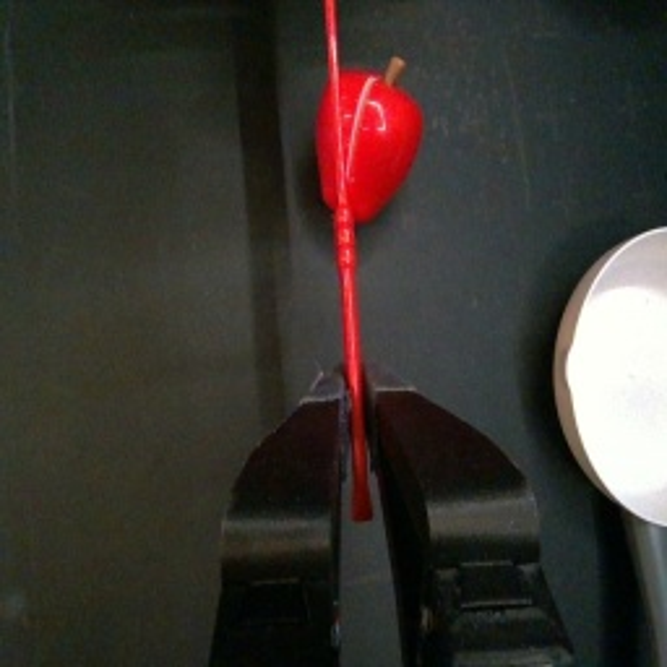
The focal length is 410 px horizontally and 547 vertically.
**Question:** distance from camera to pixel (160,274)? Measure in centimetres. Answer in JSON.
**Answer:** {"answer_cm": 22.9}

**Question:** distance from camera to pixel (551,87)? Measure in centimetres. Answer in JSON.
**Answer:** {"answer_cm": 27.0}

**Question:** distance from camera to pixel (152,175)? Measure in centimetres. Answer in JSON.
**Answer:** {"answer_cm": 23.4}

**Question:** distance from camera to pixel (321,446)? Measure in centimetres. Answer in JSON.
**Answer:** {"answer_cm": 9.0}

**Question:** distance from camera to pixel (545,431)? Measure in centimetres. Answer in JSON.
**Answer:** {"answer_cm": 24.9}

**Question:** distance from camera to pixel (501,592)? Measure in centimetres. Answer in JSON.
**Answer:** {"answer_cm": 6.8}

